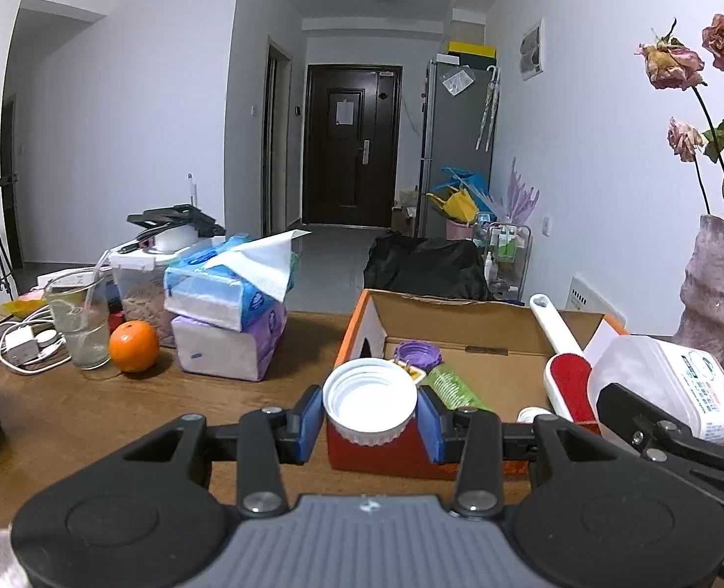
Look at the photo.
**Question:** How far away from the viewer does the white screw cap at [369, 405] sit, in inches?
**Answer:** 5.6

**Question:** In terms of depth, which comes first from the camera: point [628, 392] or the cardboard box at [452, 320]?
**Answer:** point [628, 392]

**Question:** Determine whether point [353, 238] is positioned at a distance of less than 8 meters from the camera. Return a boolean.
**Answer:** True

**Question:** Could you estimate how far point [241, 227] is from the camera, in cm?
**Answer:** 290.1

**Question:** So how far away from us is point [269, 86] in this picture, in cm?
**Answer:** 319.6

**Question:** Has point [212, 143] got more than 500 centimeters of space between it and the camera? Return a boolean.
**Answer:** False

